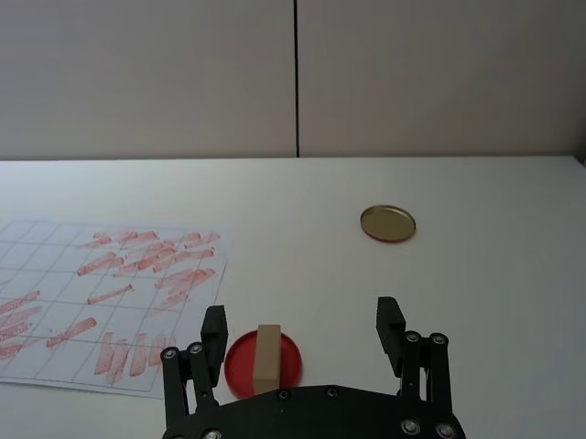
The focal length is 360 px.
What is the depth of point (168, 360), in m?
0.144
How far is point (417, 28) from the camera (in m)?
0.444
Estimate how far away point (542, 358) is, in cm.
30.8
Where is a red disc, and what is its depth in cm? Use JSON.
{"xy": [240, 365], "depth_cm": 30.3}
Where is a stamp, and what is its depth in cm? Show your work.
Location: (267, 358)
Endpoints: (255, 359), (280, 360)
Span in the image = sqrt((280 - 255)**2 + (360 - 359)**2) = 25 px
Physical span ~ 1.8 cm
Distance from the camera = focal length * physical span / span in the image = 360 * 1.8 / 25 = 25.9 cm
